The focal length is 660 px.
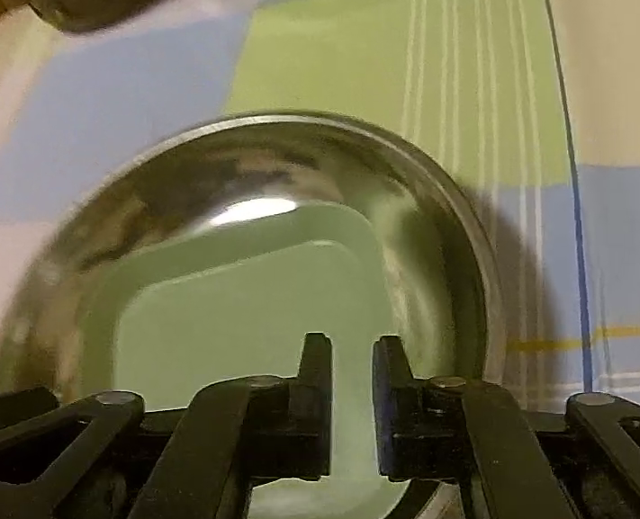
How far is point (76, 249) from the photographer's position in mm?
297

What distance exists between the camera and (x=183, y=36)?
0.409m

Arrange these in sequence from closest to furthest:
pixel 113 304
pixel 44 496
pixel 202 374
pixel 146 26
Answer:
1. pixel 44 496
2. pixel 202 374
3. pixel 113 304
4. pixel 146 26

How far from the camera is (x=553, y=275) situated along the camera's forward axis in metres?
0.242

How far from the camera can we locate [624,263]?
0.762 feet

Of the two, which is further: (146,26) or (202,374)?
(146,26)

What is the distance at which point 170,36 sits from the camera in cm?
41.4

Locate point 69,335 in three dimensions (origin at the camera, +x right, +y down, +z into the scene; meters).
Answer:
(-0.112, 0.036, 0.287)

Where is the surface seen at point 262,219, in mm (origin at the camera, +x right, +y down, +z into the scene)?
(-25, -17, 291)

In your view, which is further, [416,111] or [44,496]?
[416,111]

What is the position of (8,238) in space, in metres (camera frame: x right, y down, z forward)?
(-0.184, -0.009, 0.368)

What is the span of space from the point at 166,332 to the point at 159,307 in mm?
14

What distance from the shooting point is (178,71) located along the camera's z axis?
15.40 inches

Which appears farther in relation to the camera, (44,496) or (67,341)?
(67,341)

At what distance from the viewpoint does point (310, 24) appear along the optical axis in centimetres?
37.1

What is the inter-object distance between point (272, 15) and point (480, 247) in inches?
9.25

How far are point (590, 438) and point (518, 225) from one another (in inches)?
7.37

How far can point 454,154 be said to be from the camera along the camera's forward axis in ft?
0.944

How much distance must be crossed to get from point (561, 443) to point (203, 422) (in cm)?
4.8

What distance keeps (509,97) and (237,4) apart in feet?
0.665

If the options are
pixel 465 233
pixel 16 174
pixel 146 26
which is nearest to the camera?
pixel 465 233

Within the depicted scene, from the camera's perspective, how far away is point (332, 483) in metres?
0.229

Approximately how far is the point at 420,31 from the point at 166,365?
0.210 meters
